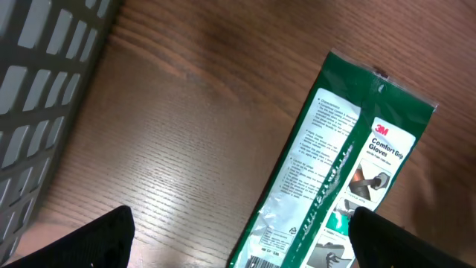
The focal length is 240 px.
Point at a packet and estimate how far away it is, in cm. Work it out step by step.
Position in the image: (362, 120)
Edges: (279, 156), (377, 205)
Size in pixels = sqrt((377 - 279)^2 + (205 - 156)^2) = 110 px
Real size: about 12.6 cm
Depth = focal length * real size / size in pixels = 240 * 12.6 / 110 = 27.5 cm
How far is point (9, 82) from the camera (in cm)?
11.8
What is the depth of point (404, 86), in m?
0.269
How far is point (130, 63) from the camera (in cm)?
23.6
